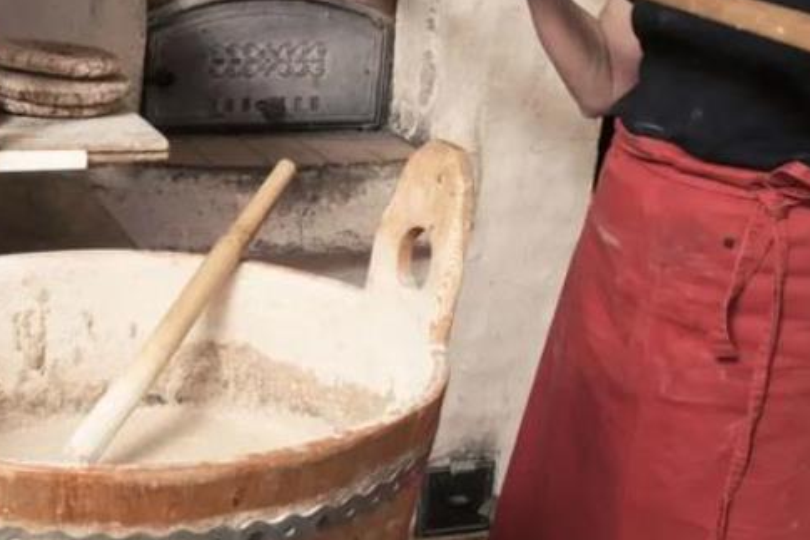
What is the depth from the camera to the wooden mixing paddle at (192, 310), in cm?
129.6
